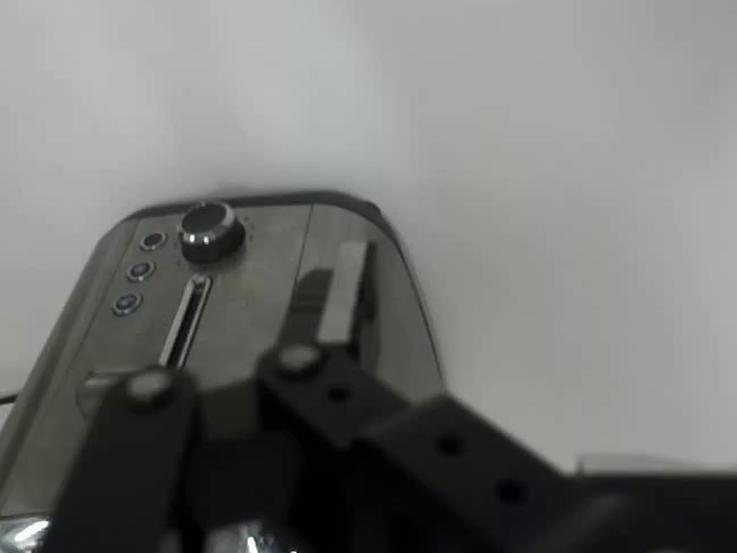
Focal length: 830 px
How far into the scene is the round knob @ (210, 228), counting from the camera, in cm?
33.8 cm

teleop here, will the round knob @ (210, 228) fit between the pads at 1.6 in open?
yes

